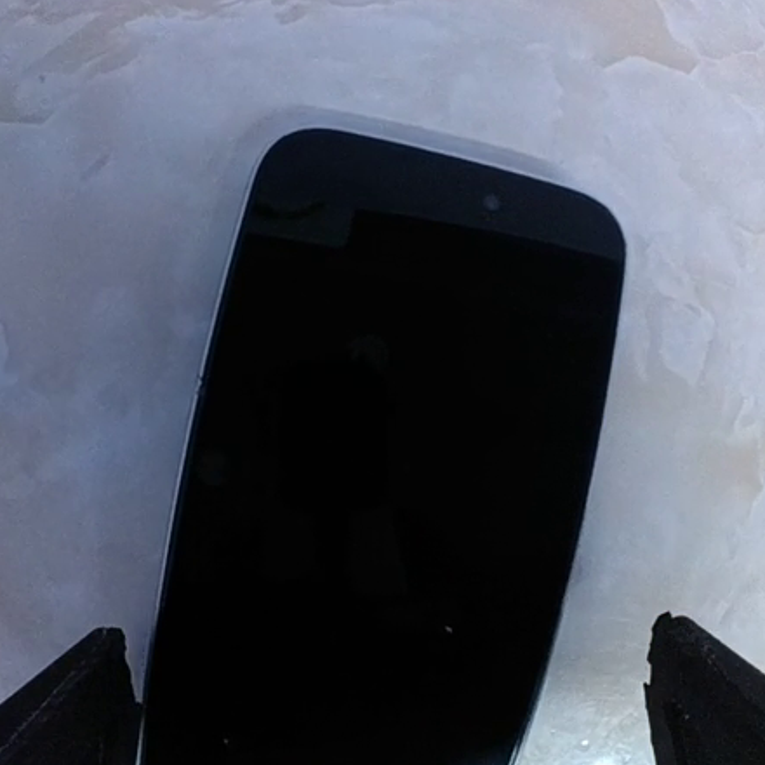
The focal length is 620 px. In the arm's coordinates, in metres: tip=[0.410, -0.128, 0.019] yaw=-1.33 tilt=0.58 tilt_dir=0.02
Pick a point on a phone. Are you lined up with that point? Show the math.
Phone: at (399, 425)
Going straight down, the gripper lands at: (387, 658)
Error right in the picture ≈ 0.003 m
Error up in the picture ≈ 0.041 m
Picture right, in the arm's axes = (cos(yaw), sin(yaw)) = (cos(-1.33), sin(-1.33)) = (0.238, -0.971)
Picture up, in the arm's axes = (-sin(yaw), cos(yaw)) = (0.971, 0.238)
Move = error right * picture right + error up * picture up = 0.003 * (0.238, -0.971) + 0.041 * (0.971, 0.238) = (0.041, 0.007) m
Goal = tip + move = (0.410, -0.128) + (0.041, 0.007) = (0.451, -0.121) m
Length of the move = sqrt(0.041^2 + 0.007^2) = 0.042 m
Lined up (within 0.02 m)? 0.042 >= 0.02, so no
